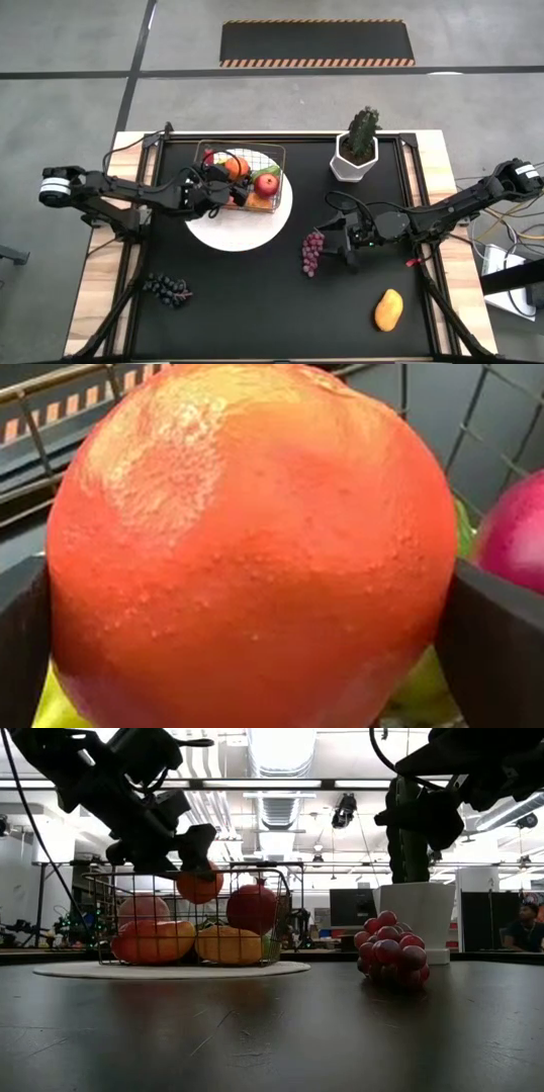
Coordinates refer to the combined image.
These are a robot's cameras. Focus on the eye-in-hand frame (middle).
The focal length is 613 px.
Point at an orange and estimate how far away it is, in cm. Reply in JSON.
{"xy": [249, 556], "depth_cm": 8.1}
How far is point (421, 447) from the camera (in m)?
0.096
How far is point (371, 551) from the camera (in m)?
0.083
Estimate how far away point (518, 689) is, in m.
0.081
